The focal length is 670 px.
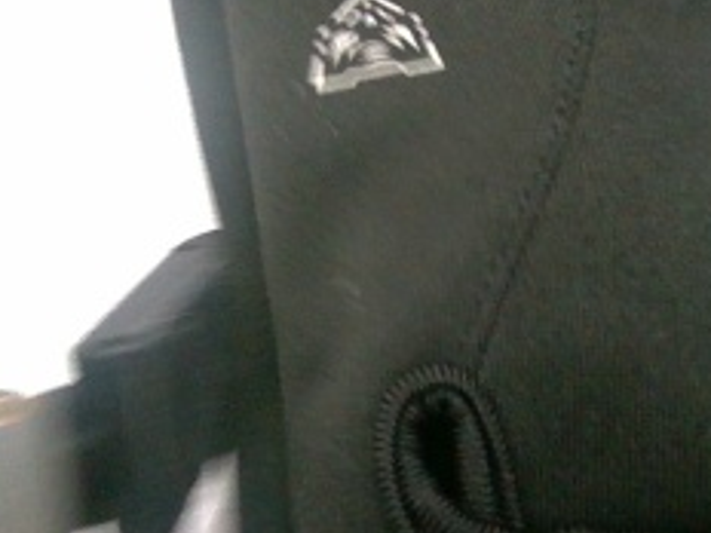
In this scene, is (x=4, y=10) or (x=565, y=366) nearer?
(x=565, y=366)

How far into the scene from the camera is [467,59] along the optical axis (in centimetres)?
8.0

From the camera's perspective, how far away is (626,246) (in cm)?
7.1

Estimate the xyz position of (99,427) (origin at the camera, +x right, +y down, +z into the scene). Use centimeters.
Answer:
(-2.7, 1.8, 7.6)

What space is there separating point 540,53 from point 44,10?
102mm

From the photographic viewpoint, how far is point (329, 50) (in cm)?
8.5

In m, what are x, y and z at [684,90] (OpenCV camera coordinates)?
(0.039, -0.021, 0.074)

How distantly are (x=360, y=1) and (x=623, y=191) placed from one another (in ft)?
0.130

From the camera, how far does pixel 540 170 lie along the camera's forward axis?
75 millimetres

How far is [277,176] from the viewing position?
8.6cm

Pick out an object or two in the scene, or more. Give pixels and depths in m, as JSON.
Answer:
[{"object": "small silver logo", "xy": [372, 44], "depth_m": 0.083}, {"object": "black glove", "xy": [537, 289], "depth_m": 0.072}]

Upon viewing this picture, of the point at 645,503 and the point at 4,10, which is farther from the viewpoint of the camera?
the point at 4,10

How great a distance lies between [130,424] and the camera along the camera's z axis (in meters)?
0.077

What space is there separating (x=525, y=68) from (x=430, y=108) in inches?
0.48

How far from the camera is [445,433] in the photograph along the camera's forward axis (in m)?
0.072

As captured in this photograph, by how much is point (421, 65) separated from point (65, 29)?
0.084 metres

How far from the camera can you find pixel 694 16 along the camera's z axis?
75mm
